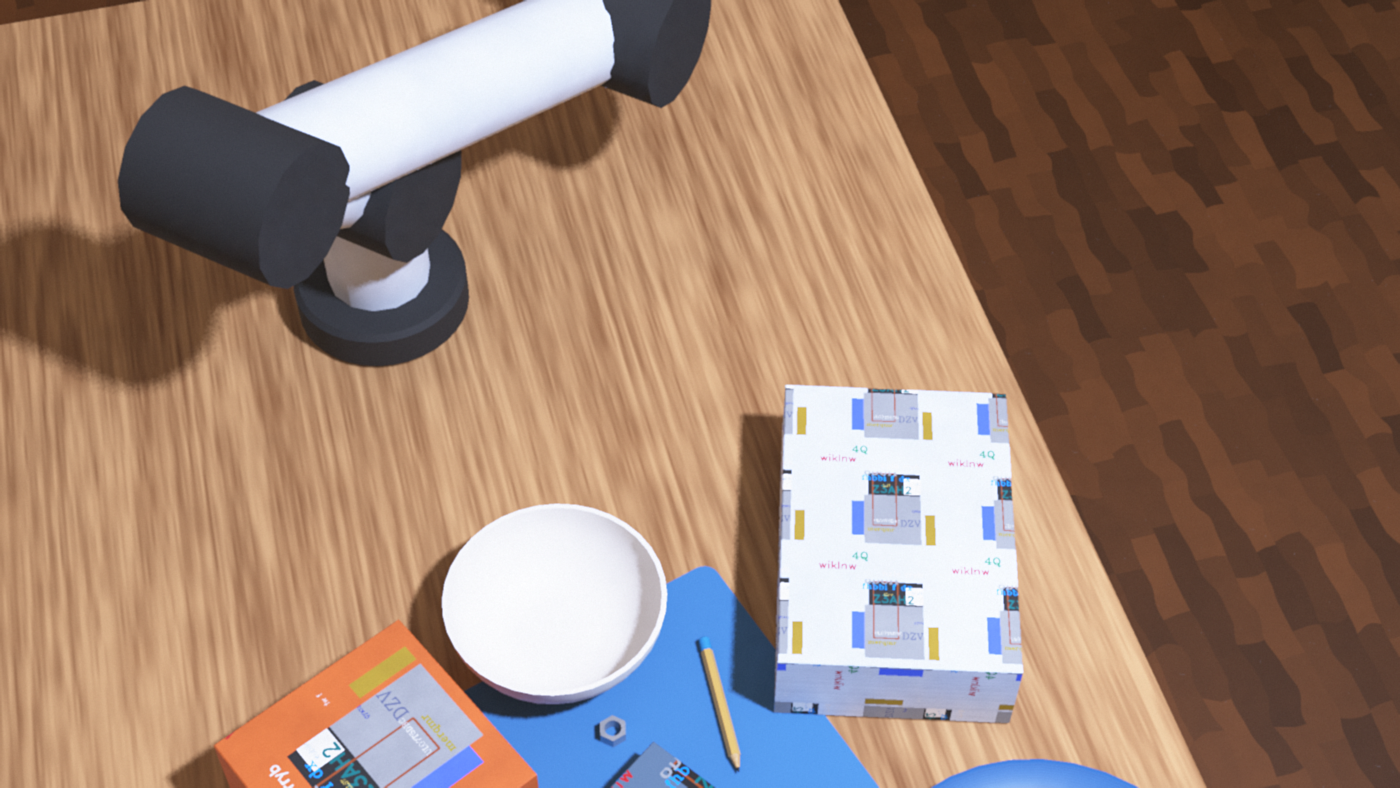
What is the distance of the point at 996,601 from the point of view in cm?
123.9

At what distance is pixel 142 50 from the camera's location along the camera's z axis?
1643 millimetres

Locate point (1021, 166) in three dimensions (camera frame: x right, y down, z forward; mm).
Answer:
(423, -299, 2593)

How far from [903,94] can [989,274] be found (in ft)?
1.103

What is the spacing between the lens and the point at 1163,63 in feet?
8.910

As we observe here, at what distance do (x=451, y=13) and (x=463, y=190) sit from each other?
0.208 metres

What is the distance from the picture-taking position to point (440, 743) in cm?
116.9

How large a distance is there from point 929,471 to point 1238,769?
0.925 metres

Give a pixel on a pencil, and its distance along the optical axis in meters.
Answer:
[720,701], 1.259 meters

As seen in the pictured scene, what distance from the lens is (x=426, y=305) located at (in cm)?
142.7

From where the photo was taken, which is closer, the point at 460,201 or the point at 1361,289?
the point at 460,201

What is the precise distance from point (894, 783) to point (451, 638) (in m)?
0.292

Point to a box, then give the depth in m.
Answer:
[896,556], 1.259 m

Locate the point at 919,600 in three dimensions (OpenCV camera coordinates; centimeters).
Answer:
(13.8, 13.0, 123.9)

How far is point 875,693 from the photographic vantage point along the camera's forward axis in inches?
48.68

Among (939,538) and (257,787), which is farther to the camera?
(939,538)

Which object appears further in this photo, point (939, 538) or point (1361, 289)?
point (1361, 289)

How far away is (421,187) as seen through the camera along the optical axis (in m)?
1.339

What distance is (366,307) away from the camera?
4.666 ft
